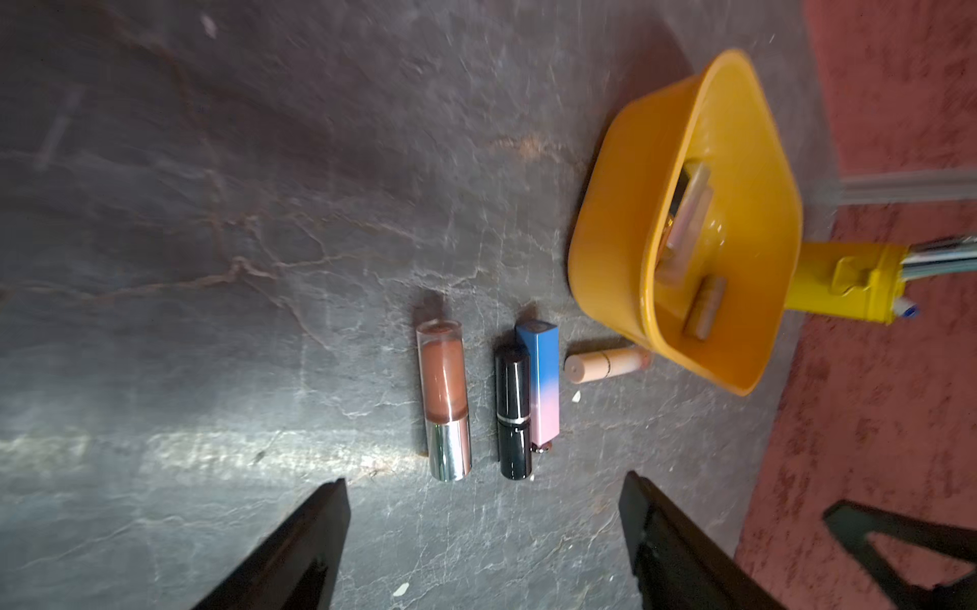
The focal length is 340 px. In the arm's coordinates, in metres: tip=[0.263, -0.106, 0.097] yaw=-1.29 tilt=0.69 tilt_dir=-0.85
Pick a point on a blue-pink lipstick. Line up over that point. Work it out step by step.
Blue-pink lipstick: pixel (542, 380)
Going straight down, the gripper lands at: (375, 385)
Offset right in the image ≈ 0.092 m
Offset up in the image ≈ -0.015 m
Image right, in the arm's axes = (cos(yaw), sin(yaw)) = (cos(-1.29), sin(-1.29)) = (0.277, -0.961)
Image up, in the arm's axes = (-sin(yaw), cos(yaw)) = (0.961, 0.277)
Move = offset right × image right + offset up × image up = 0.092 × (0.277, -0.961) + (-0.015) × (0.961, 0.277) = (0.011, -0.093) m
Target = tip + move = (0.263, -0.106) + (0.011, -0.093) = (0.274, -0.199) m
Distance to move = √(0.011² + (-0.093)²) = 0.094 m
Lined up before moving (within 0.02 m)? 0.094 ≥ 0.02, so no
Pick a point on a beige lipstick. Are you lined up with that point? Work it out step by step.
Beige lipstick: pixel (603, 365)
Going straight down, the gripper lands at: (375, 385)
Offset right in the image ≈ 0.155 m
Offset up in the image ≈ -0.021 m, after correcting for the viewing angle (in raw pixels, the point is above the landing spot)
Image right, in the arm's axes = (cos(yaw), sin(yaw)) = (cos(-1.29), sin(-1.29)) = (0.277, -0.961)
Image up, in the arm's axes = (-sin(yaw), cos(yaw)) = (0.961, 0.277)
Move = offset right × image right + offset up × image up = 0.155 × (0.277, -0.961) + (-0.021) × (0.961, 0.277) = (0.023, -0.155) m
Target = tip + move = (0.263, -0.106) + (0.023, -0.155) = (0.286, -0.261) m
Distance to move = √(0.023² + (-0.155)²) = 0.157 m
Lined up (within 0.02 m)? 0.157 ≥ 0.02, so no
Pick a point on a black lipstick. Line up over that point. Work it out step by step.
Black lipstick: pixel (512, 411)
Going straight down, the gripper lands at: (375, 385)
Offset right in the image ≈ 0.071 m
Offset up in the image ≈ -0.028 m
Image right, in the arm's axes = (cos(yaw), sin(yaw)) = (cos(-1.29), sin(-1.29)) = (0.277, -0.961)
Image up, in the arm's axes = (-sin(yaw), cos(yaw)) = (0.961, 0.277)
Move = offset right × image right + offset up × image up = 0.071 × (0.277, -0.961) + (-0.028) × (0.961, 0.277) = (-0.007, -0.076) m
Target = tip + move = (0.263, -0.106) + (-0.007, -0.076) = (0.256, -0.182) m
Distance to move = √((-0.007)² + (-0.076)²) = 0.076 m
Lined up before moving (within 0.02 m)? 0.076 ≥ 0.02, so no
